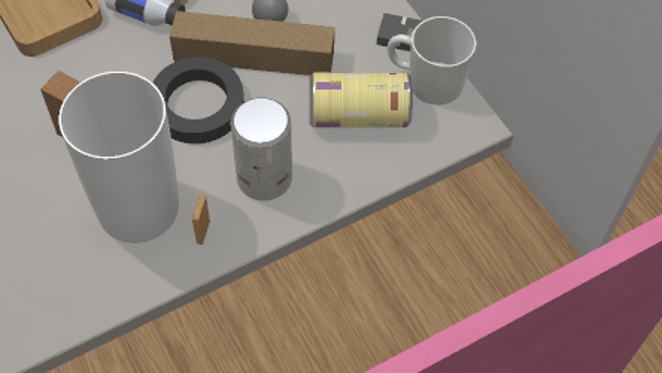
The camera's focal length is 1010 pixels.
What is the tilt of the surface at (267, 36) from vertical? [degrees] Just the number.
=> 90
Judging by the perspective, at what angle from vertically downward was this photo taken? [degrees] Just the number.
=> 31
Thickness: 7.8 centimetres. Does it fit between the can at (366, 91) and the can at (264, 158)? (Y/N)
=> N.
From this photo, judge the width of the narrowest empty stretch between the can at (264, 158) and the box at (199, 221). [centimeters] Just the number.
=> 5.2
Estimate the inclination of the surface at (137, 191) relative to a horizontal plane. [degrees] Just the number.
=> 89
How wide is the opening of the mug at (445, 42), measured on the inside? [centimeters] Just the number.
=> 7.2
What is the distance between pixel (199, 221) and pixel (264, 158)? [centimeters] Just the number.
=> 10.0
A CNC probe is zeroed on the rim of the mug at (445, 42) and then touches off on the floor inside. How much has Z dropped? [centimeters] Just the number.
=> 8.2
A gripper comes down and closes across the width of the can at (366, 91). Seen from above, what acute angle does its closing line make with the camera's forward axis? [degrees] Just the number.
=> 1
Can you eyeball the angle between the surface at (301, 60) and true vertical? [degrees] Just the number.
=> 0
